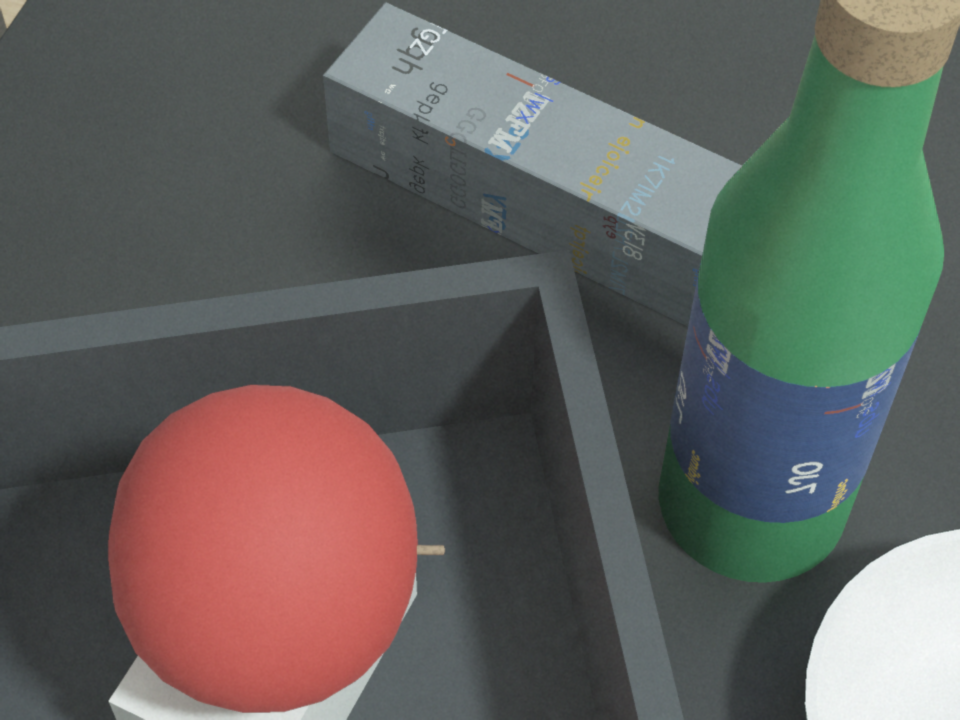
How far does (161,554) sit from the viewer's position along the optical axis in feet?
1.440

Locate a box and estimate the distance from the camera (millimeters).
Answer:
(526, 157), 606 millimeters

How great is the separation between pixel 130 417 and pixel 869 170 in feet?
0.809

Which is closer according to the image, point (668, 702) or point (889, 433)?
point (668, 702)

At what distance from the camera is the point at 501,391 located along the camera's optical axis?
1.919ft

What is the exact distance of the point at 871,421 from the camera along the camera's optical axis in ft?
1.644

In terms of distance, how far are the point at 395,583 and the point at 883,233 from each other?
0.475 feet

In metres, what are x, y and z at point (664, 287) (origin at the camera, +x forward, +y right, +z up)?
(0.611, 0.061, 0.024)

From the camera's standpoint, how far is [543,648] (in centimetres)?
55.5

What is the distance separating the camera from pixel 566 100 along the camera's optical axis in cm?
61.9

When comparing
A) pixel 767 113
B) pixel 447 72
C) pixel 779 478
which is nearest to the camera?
pixel 779 478

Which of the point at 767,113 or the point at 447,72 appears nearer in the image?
the point at 447,72

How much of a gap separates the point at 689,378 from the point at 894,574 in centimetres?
9.0

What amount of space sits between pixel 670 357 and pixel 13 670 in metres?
0.232

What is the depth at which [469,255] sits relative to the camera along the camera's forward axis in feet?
2.088

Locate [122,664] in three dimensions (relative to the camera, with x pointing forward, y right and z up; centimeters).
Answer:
(55.1, -10.7, -9.1)

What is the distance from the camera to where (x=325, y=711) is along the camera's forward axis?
0.516 m

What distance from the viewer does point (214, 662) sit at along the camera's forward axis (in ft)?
1.450
